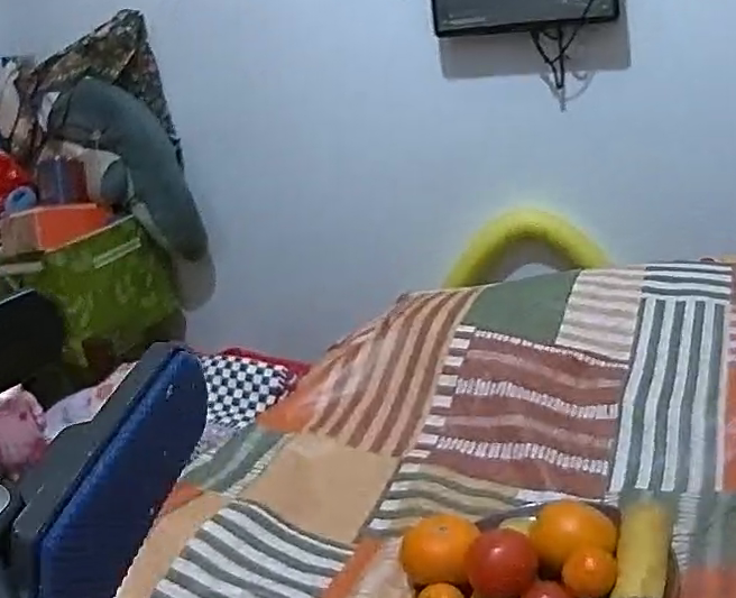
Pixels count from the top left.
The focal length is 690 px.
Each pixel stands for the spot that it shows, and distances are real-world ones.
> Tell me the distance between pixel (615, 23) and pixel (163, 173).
Straight line: 116 centimeters.
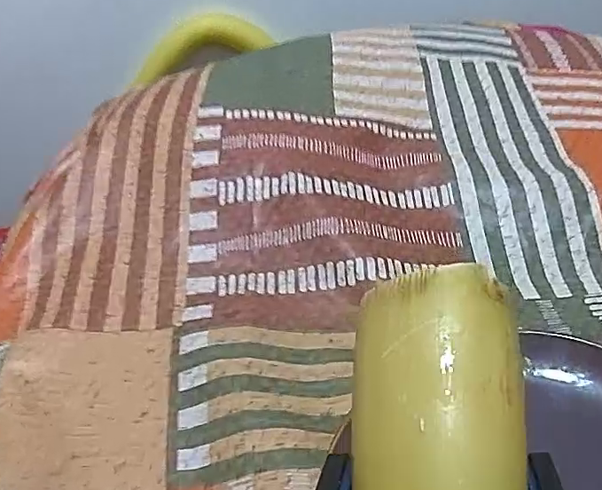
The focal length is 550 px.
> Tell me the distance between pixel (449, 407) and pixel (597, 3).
Straight line: 143 centimeters.
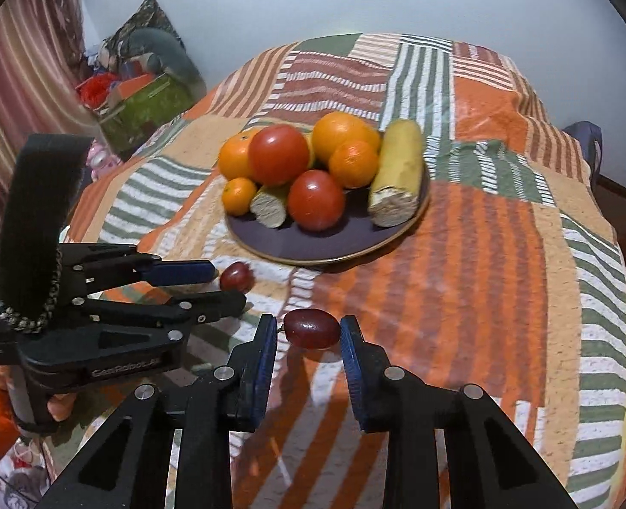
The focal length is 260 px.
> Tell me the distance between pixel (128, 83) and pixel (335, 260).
Straight line: 152 centimeters.
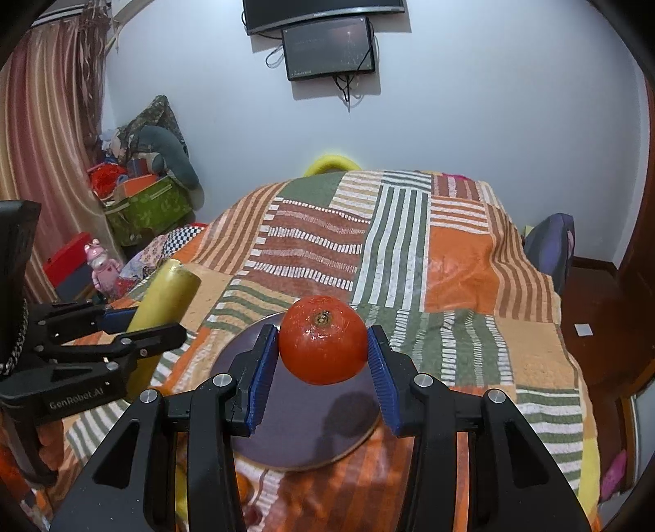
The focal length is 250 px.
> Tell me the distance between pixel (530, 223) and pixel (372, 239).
Straight line: 128 centimeters.
